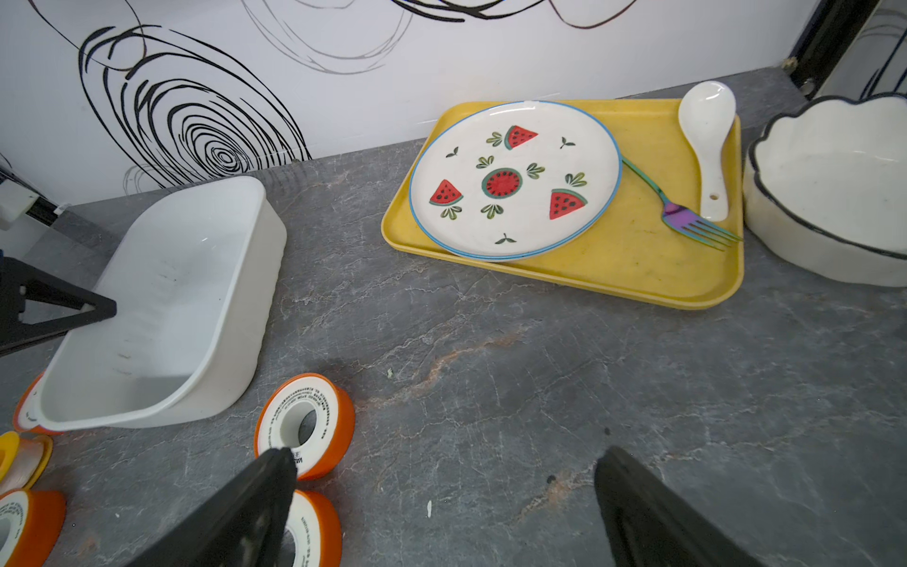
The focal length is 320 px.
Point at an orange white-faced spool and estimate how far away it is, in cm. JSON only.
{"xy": [307, 394], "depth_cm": 25.1}
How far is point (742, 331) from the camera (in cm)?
21.5
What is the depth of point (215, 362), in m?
0.248
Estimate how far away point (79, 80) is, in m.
0.439
